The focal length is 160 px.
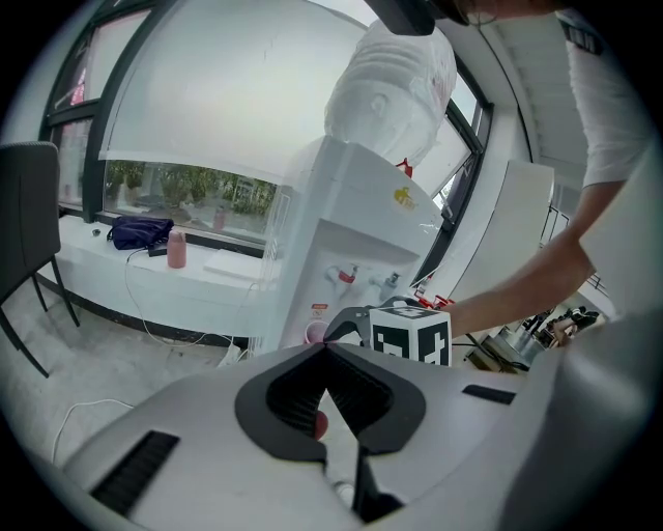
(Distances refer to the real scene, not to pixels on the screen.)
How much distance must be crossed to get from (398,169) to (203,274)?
67.9 centimetres

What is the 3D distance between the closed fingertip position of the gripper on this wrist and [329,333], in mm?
165

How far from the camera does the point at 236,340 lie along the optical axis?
625 millimetres

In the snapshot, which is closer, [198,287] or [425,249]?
[425,249]

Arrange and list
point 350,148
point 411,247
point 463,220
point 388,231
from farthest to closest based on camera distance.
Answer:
point 463,220 → point 411,247 → point 388,231 → point 350,148

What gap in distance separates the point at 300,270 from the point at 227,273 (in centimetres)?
51.1

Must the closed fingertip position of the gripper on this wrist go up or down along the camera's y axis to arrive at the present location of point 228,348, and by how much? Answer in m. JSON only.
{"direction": "down", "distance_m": 0.342}

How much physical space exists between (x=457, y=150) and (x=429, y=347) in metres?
1.71

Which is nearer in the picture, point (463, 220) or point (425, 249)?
point (425, 249)

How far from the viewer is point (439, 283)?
121.8 cm

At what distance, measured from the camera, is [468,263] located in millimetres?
1020

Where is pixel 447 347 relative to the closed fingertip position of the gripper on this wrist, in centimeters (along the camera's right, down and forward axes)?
(11.1, 3.0, 1.6)

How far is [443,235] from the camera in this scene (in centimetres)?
123.2

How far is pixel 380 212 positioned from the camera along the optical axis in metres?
0.20

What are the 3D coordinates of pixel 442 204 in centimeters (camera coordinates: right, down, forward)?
(108.0, -58.0, 124.7)

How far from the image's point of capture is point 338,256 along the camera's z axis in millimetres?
256

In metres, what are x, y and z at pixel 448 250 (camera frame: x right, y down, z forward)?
(1.054, -0.134, 1.195)

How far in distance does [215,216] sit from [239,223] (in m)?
0.14

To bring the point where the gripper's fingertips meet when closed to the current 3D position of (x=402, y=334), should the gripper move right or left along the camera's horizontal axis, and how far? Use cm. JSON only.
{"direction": "right", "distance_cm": 5.5}

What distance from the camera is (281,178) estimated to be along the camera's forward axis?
0.70m

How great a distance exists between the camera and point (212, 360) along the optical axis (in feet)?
1.80

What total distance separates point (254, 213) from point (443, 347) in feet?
3.01

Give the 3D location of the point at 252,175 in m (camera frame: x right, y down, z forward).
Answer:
(-0.377, -0.438, 0.656)

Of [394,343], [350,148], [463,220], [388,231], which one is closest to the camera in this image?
[394,343]

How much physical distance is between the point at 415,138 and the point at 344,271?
0.908 ft

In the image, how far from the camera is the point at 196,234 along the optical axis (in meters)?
0.63

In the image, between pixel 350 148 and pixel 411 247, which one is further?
pixel 411 247
